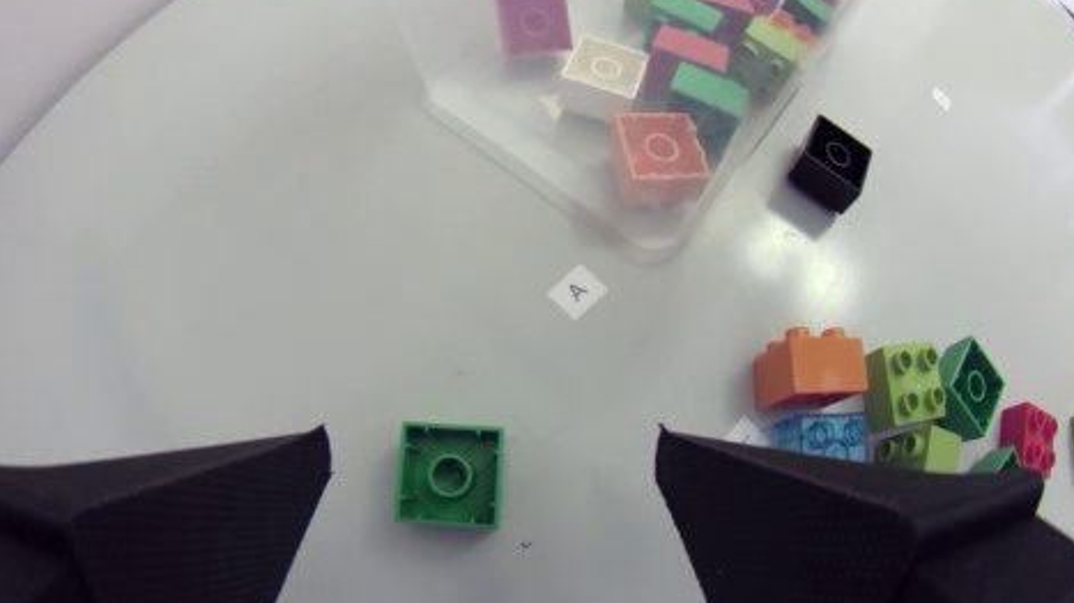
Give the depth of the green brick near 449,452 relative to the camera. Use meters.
0.159 meters.
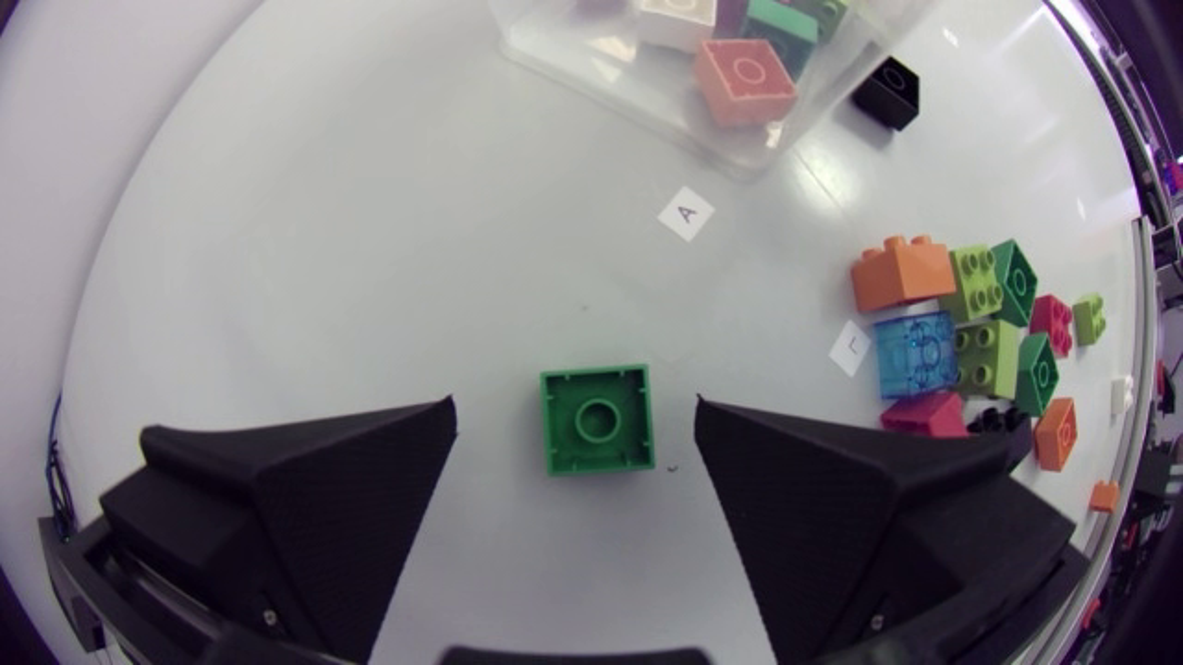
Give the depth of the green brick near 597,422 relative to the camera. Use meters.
0.122 meters.
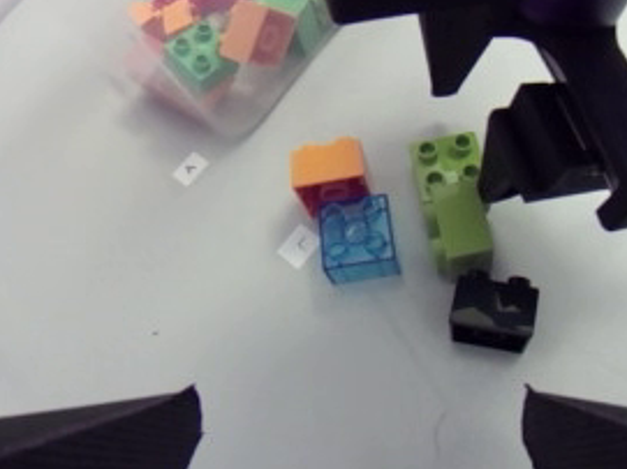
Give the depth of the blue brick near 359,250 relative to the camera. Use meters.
0.219 meters.
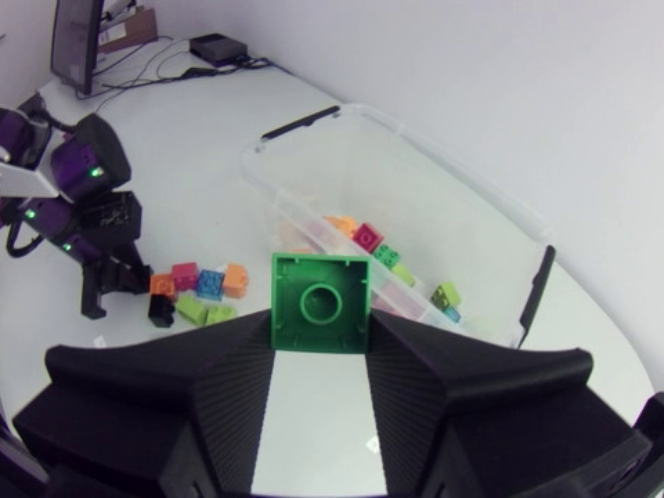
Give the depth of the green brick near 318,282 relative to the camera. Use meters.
0.099 meters.
